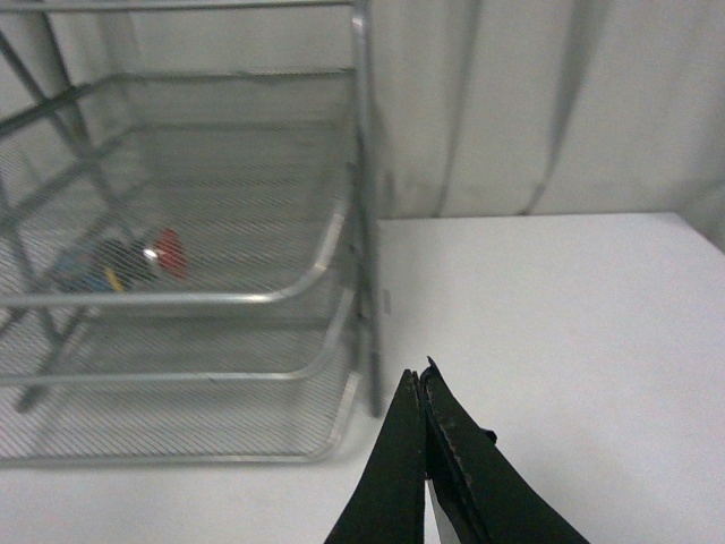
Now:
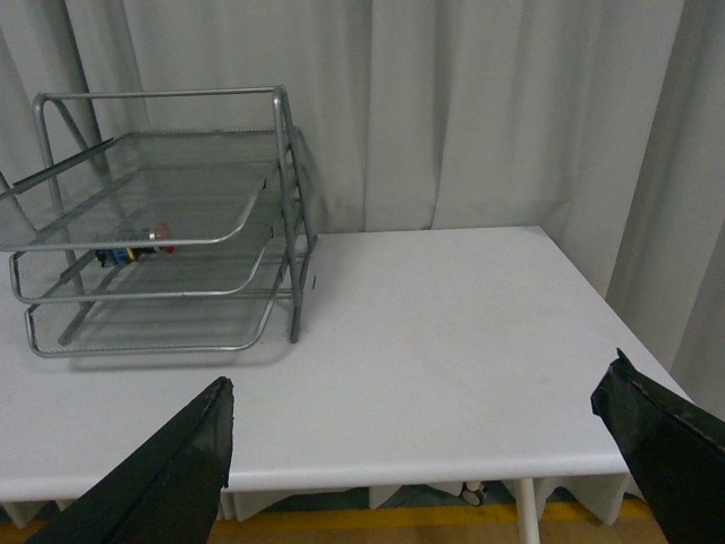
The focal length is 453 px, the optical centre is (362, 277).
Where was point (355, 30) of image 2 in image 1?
out of view
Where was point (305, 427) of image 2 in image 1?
out of view
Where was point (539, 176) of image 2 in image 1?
[699, 146]
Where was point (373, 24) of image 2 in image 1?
out of view
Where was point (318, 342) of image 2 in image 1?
hidden
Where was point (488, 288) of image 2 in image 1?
[642, 317]
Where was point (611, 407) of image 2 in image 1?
on the gripper
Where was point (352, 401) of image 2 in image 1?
out of view
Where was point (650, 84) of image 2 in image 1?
out of view
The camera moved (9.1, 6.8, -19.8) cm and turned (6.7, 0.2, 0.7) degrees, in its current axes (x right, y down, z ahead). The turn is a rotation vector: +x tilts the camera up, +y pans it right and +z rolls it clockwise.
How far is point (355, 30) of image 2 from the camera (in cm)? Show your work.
Same point in image 1: out of view, so can't triangulate
Depth by eye ~ 59.7 cm
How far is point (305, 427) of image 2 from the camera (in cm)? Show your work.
Same point in image 1: out of view, so can't triangulate
Depth by eye ~ 42.0 cm
